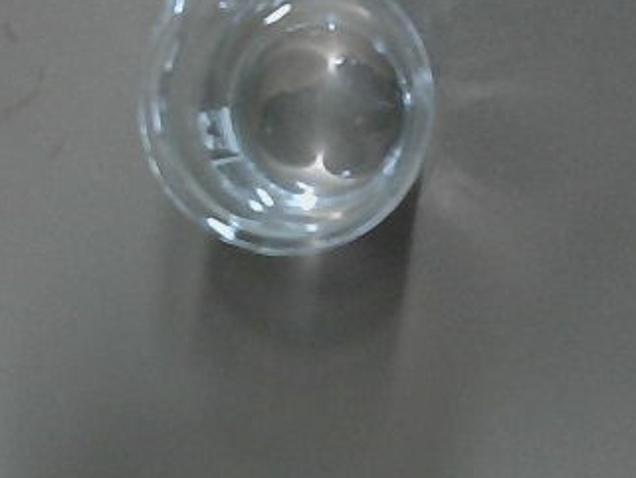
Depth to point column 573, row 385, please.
21.1 cm.
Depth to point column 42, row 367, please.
22.9 cm.
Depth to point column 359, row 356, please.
21.7 cm.
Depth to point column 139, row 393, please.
22.6 cm.
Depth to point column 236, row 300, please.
22.0 cm.
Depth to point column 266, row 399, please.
22.1 cm.
